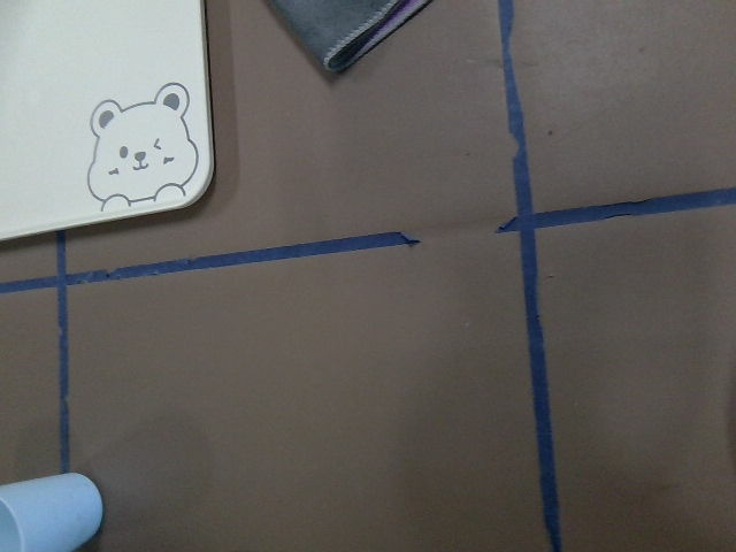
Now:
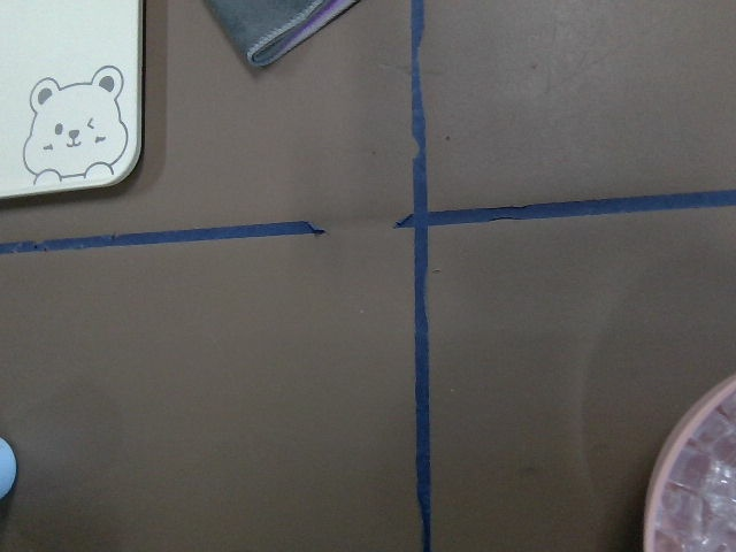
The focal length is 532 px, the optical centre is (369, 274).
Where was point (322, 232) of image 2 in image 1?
[417, 243]
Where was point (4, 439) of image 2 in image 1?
[86, 477]
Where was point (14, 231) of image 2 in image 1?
[83, 261]
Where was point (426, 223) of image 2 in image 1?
[532, 226]
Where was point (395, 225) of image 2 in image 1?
[497, 230]
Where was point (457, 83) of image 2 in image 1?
[555, 73]
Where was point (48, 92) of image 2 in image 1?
[110, 115]
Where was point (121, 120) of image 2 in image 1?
[189, 138]
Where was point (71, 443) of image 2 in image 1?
[160, 478]
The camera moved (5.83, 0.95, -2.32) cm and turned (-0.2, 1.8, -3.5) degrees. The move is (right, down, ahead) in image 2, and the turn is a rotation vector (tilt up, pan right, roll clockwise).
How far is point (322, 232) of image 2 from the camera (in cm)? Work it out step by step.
Same point in image 1: (417, 243)
Lens distortion: small
Without the rotation = (417, 243) rotated by (0.2, -1.8, 3.5) degrees = (402, 244)
Disparity in x = 402 - 322 = 80 px
Pixels from centre = 402 - 369 = 33 px
Depth = (focal length * move right - pixels from centre * move ahead) / disparity = (532 * 5.83 - 33 * (-2.32)) / 80 = (3101.56 - (-76.56)) / 80 = 3178.12 / 80 = 39.7 cm
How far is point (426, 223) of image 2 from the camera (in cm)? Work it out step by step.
Same point in image 1: (532, 226)
Lens distortion: small
Without the rotation = (532, 226) rotated by (0.2, -1.8, 3.5) degrees = (517, 234)
Disparity in x = 517 - 426 = 91 px
Pixels from centre = 517 - 369 = 148 px
Depth = (focal length * move right - pixels from centre * move ahead) / disparity = (532 * 5.83 - 148 * (-2.32)) / 91 = (3101.56 - (-343.36)) / 91 = 3444.92 / 91 = 37.9 cm
